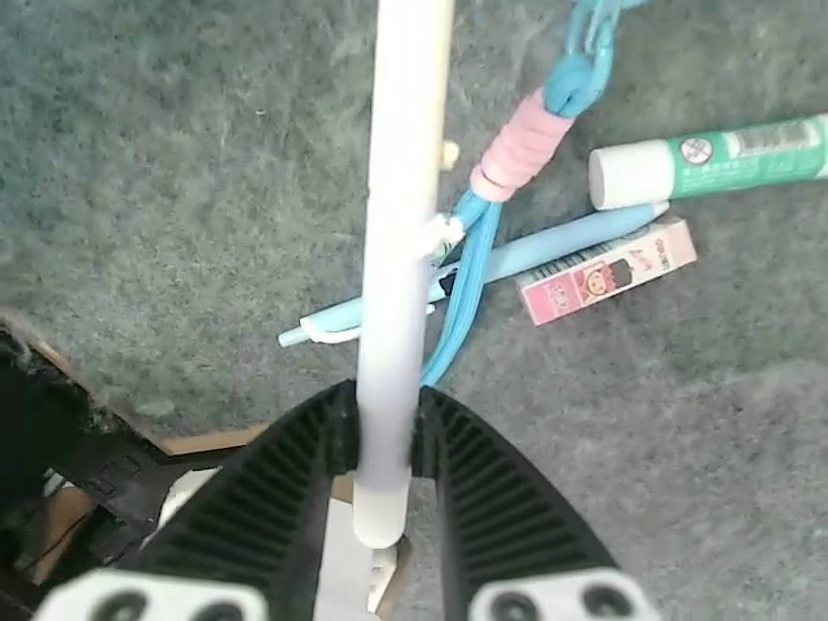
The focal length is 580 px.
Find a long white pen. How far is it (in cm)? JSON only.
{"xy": [400, 234], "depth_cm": 11.0}
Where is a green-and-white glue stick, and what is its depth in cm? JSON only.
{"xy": [710, 159], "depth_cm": 18.5}
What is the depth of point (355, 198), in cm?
20.4
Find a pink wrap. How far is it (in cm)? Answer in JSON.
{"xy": [532, 130], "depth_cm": 15.3}
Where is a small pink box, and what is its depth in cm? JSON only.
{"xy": [607, 272], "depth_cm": 20.1}
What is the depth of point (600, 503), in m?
0.258
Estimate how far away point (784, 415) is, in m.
0.240
